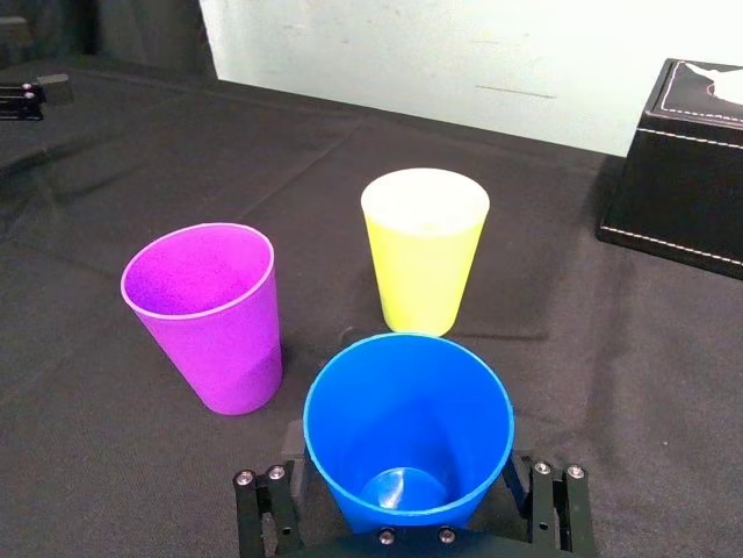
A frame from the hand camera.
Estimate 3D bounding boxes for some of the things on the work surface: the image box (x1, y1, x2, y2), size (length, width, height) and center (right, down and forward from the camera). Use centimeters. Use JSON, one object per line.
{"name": "purple plastic cup", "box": [121, 223, 282, 415], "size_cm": [6.3, 6.1, 8.3], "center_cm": [-7.2, 2.6, 22.2]}

